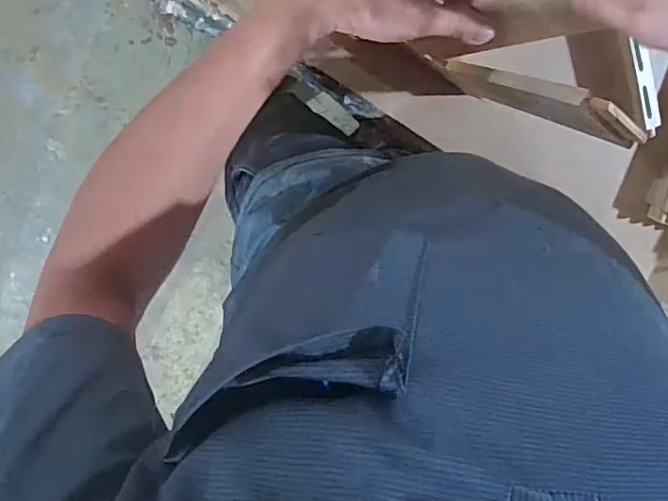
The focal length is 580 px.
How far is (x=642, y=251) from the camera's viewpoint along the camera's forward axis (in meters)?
0.617

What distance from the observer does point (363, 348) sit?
0.223 m

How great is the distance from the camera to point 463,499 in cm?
19.1

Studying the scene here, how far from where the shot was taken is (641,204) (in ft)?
1.964

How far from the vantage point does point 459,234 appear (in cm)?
29.2

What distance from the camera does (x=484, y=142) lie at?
0.551 m

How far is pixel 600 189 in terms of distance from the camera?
23.33 inches

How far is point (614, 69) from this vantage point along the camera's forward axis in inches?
21.27

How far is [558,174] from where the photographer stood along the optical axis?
1.868 feet
